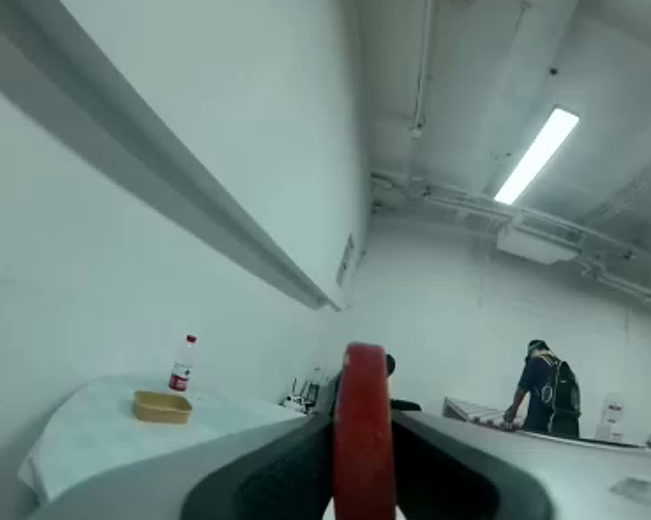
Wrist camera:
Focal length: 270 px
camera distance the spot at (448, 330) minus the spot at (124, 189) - 2.51m
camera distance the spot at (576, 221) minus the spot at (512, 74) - 1.11m
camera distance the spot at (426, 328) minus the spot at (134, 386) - 2.52m
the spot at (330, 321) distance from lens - 3.44m
